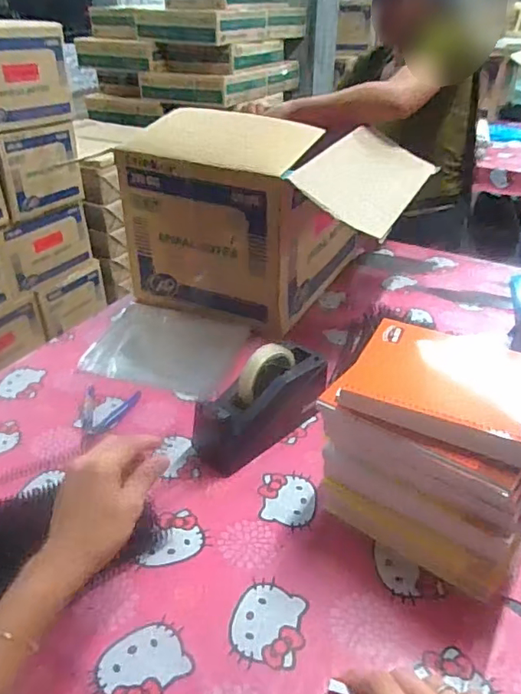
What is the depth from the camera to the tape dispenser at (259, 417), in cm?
73.4
